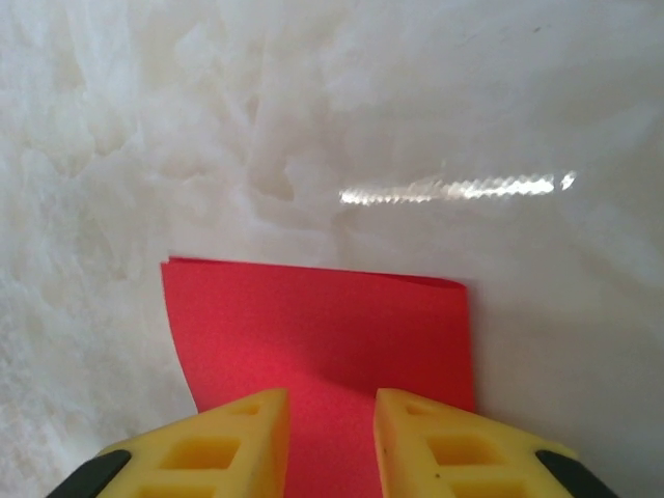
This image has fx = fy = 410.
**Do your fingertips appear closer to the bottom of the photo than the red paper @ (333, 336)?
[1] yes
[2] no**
1

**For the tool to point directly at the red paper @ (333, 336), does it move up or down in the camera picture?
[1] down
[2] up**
2

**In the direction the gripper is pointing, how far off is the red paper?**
0.3 in

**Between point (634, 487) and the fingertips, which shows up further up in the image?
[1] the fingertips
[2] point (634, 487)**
1

